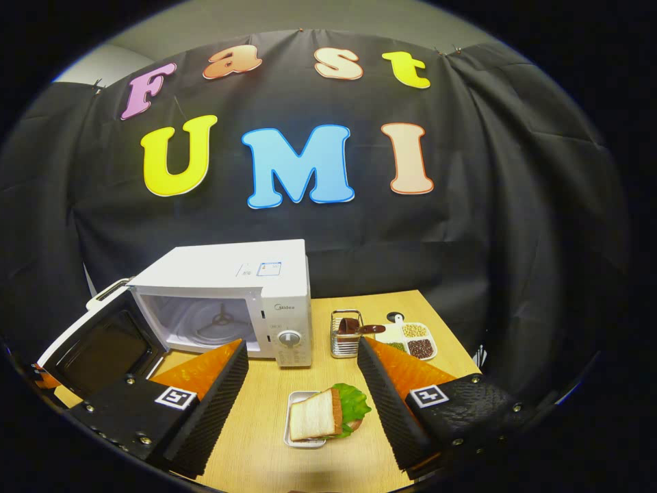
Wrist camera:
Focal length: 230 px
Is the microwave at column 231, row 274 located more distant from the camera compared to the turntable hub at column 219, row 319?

No

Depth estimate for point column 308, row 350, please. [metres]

0.411 metres

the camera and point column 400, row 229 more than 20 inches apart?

Yes

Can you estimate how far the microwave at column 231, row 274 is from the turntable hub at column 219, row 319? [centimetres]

19.6 centimetres

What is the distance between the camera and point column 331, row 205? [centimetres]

67.7 centimetres

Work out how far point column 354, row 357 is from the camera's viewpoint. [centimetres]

46.7 centimetres

